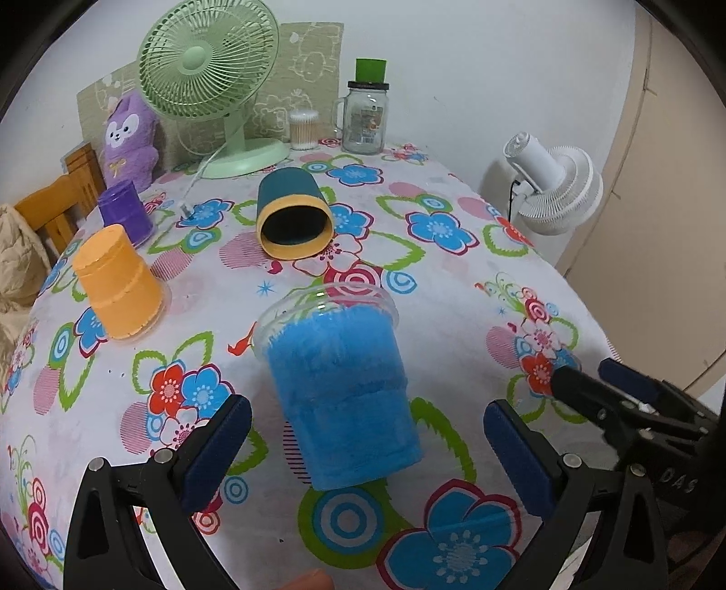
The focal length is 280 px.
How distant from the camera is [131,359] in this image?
0.16 meters

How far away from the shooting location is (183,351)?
6.80 inches

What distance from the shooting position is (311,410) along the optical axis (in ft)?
0.35

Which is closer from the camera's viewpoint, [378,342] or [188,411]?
[378,342]

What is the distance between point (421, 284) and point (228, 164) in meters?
0.38

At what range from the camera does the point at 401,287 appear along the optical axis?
0.23m

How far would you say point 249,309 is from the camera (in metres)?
0.20

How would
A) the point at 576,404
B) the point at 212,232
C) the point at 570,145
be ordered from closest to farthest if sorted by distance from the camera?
the point at 576,404 < the point at 212,232 < the point at 570,145

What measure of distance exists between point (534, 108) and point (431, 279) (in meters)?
0.79

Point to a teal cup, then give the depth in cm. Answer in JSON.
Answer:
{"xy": [293, 218], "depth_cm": 27.0}

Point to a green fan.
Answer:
(209,64)

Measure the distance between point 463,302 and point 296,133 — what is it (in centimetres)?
45.1

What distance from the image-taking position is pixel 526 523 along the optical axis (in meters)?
0.11

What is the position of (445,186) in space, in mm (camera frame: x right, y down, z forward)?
(122, -200, 380)

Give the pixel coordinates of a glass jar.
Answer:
[365,116]

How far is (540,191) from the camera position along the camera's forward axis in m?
0.57

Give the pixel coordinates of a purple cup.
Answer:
[125, 211]

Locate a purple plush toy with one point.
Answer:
[129,141]

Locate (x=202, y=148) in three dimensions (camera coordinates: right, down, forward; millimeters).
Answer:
(-349, -361, 439)

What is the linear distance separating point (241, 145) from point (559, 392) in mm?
541

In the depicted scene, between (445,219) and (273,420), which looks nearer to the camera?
(273,420)

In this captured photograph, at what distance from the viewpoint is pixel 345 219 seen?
28.9 centimetres

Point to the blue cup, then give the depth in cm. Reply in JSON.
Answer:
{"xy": [345, 390], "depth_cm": 10.7}
